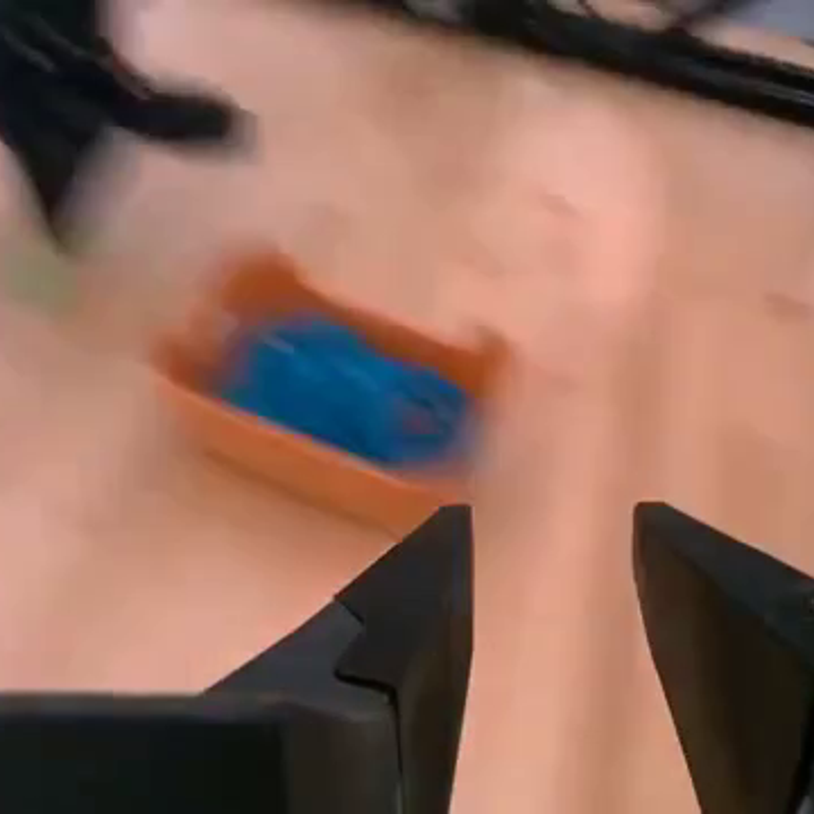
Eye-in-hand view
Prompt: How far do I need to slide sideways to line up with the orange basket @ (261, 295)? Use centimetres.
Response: Left 12.6 centimetres

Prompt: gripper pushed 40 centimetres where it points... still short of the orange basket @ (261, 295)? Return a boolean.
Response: False

